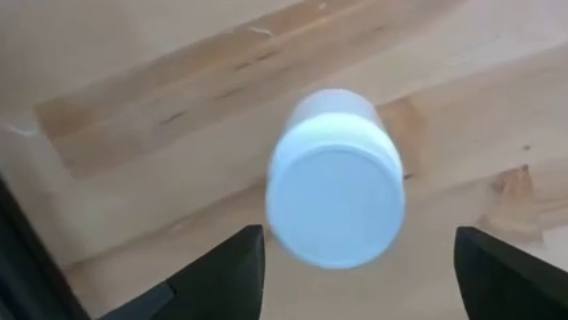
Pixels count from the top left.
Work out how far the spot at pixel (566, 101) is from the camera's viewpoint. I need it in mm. 156 millimetres.
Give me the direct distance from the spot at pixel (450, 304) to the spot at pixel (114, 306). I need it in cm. 15.8 centimetres.
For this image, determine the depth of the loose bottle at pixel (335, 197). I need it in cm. 10.4 centimetres.
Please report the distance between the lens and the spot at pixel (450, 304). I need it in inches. 7.4 inches.
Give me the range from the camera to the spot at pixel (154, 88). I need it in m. 0.173 metres.
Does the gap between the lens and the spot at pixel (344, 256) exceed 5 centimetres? Yep.
